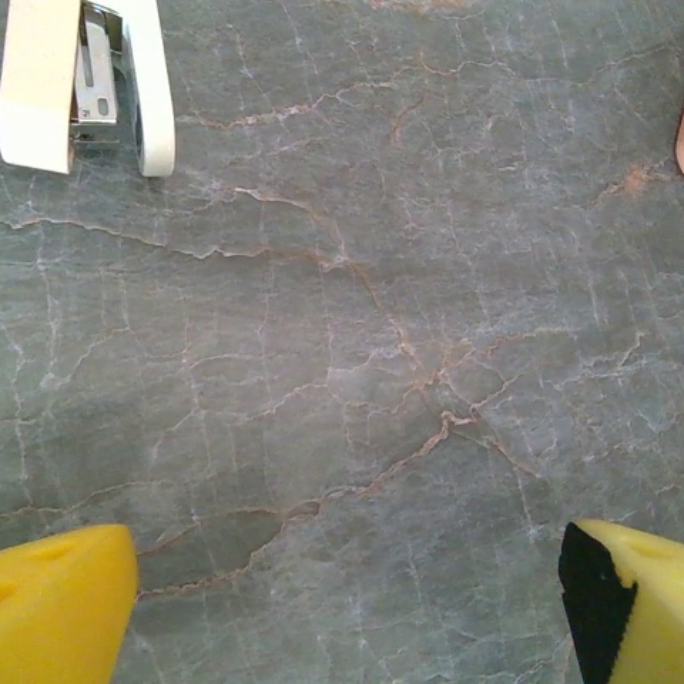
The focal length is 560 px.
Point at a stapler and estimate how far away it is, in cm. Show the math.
Position in the image: (63, 43)
Opposite edges: (0, 88), (168, 88)
Size in pixels = 168 − 0 = 168 px
Physical size ≈ 3.9 cm
Distance from the camera = focal length × physical size / size in pixels = 560 × 3.9 / 168 = 13.0 cm
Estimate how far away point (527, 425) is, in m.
0.21
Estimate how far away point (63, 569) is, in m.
0.07
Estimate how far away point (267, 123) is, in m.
0.18
